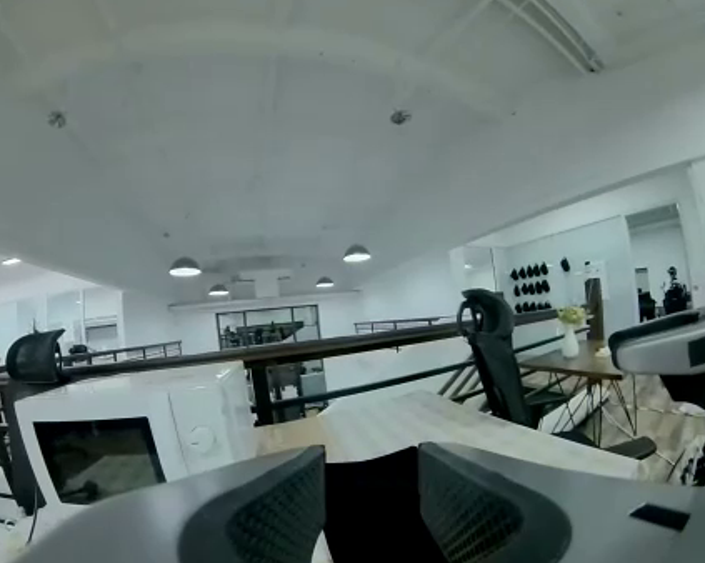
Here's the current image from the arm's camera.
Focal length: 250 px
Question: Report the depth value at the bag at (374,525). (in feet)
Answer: 0.9 ft

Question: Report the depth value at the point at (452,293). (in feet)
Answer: 14.2 ft

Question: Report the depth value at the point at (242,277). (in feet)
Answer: 19.8 ft

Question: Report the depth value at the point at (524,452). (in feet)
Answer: 1.3 ft

